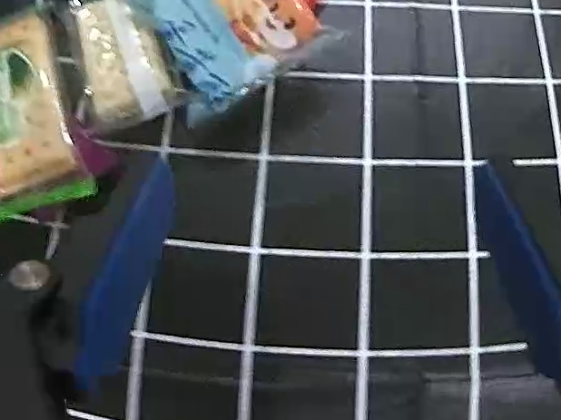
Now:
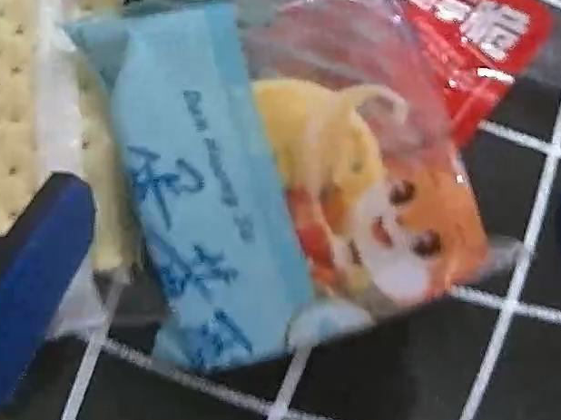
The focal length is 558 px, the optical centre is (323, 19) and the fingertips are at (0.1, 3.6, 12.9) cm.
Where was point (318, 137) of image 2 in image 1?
out of view
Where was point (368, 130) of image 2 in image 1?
out of view
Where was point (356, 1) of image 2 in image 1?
out of view
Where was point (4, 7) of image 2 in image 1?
[89, 13]
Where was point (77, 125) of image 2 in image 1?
[137, 38]
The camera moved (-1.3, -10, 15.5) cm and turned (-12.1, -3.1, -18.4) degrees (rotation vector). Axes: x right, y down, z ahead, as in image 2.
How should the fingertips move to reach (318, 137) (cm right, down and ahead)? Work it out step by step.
In image 1: out of view, so can't triangulate
Depth ≈ 10.9 cm
Right of the camera = (x - centre x) · depth / focal length = (318 - 323) · 10.9 / 558 = -0.1 cm
Down from the camera = (y - centre y) · depth / focal length = (137 - 19) · 10.9 / 558 = 2.3 cm
Offset = (right, down, depth) - fingertips = (-0.1, 2.3, 10.9) - (0.1, 3.6, 12.9) = (-0.2, -1.3, -2.0) cm
Between the fingers? maybe
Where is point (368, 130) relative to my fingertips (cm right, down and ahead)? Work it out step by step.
In image 1: out of view, so can't triangulate
Depth ≈ 11.0 cm
Right of the camera = (x - centre x) · depth / focal length = (368 - 323) · 11.0 / 558 = 0.9 cm
Down from the camera = (y - centre y) · depth / focal length = (130 - 19) · 11.0 / 558 = 2.2 cm
Offset = (right, down, depth) - fingertips = (0.9, 2.2, 11.0) - (0.1, 3.6, 12.9) = (0.8, -1.4, -1.9) cm
Between the fingers? no
